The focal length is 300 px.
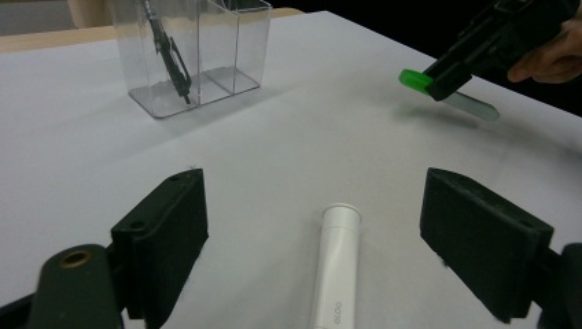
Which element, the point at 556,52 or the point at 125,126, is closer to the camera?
the point at 125,126

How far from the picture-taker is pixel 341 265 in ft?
0.528

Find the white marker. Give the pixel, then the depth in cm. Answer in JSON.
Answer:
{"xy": [336, 267], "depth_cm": 15.9}

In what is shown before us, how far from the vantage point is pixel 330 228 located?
0.590ft

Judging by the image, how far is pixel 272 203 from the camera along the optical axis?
21.3 cm

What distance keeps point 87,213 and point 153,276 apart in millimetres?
150

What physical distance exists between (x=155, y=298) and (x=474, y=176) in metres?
0.302

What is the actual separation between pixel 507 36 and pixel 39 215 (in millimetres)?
381

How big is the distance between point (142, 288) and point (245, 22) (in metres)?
0.252

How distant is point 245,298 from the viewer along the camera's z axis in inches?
6.31

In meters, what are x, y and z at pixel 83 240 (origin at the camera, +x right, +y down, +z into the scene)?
(-0.117, 0.044, 0.167)

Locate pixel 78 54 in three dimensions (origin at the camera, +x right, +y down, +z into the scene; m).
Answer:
(-0.229, -0.120, 0.321)

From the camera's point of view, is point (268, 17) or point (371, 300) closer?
point (371, 300)

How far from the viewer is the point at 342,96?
0.355 meters

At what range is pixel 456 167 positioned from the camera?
28.9 centimetres

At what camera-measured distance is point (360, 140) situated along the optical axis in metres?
0.293

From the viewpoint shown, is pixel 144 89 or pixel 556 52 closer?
pixel 144 89

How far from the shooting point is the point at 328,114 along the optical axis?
1.046ft
